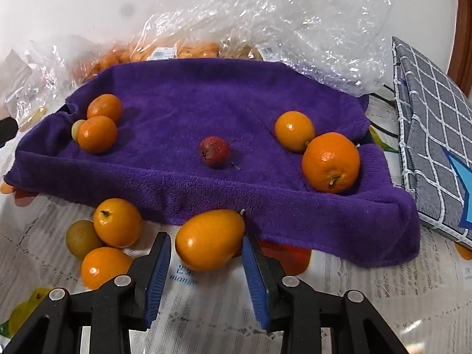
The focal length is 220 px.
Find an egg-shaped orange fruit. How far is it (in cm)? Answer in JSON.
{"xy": [209, 240], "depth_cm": 10.9}
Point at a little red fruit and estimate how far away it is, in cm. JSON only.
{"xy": [215, 151], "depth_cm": 16.1}
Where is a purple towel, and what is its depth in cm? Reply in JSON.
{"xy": [202, 95], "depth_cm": 25.5}
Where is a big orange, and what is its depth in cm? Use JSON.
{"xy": [331, 162], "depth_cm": 12.5}
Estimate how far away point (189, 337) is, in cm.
9.9
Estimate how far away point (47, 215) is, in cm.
16.2
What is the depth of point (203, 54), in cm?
30.9
